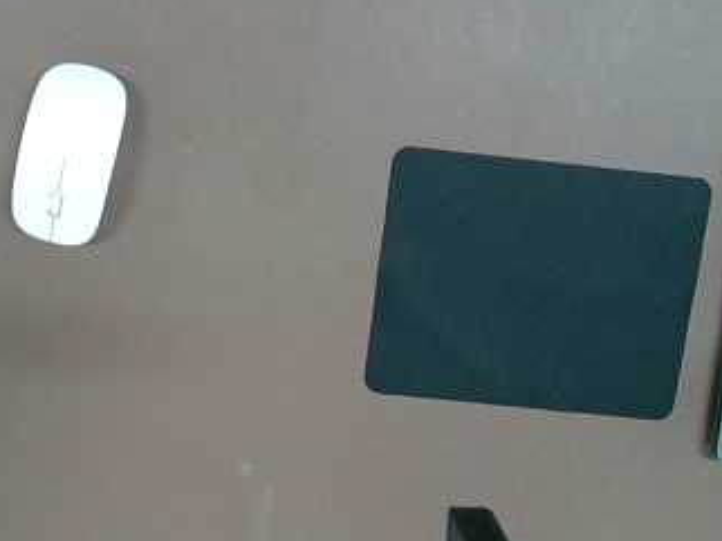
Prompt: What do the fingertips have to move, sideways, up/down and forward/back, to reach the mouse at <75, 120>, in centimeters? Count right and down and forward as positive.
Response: [-9.6, -7.7, +37.3]

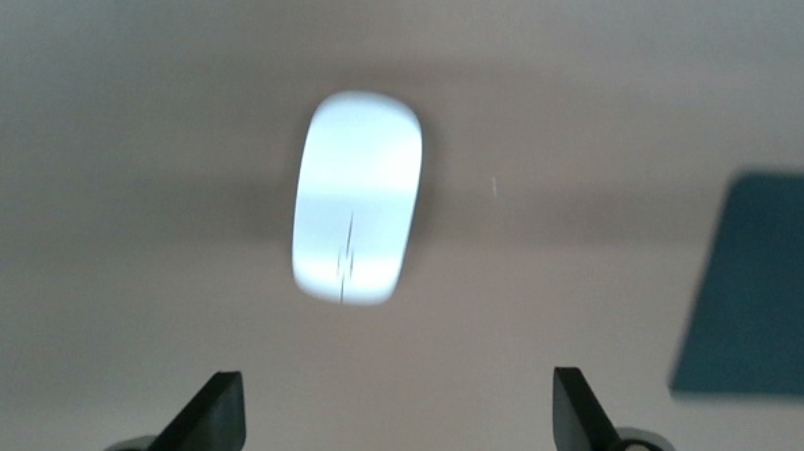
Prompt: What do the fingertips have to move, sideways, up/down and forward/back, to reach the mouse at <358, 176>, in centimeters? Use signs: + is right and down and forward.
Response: [-2.7, -5.6, +10.1]

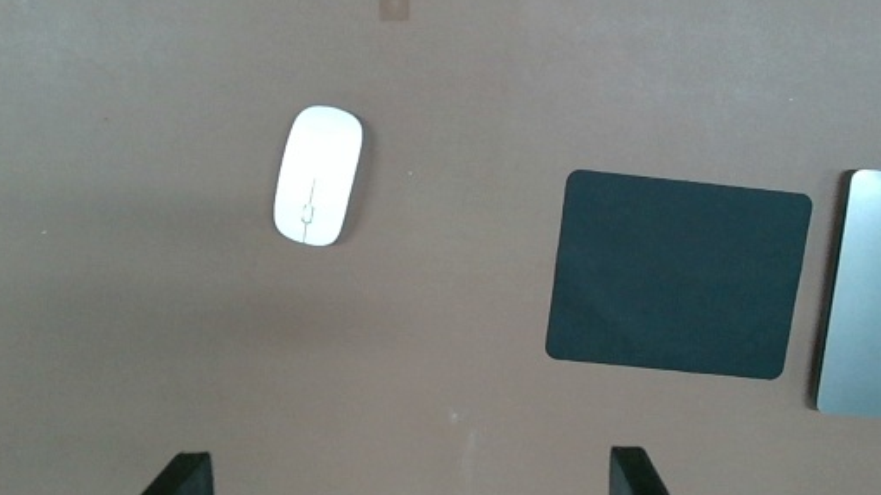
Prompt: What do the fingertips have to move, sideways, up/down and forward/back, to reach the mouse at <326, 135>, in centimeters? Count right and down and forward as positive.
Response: [-9.4, -8.7, +37.6]

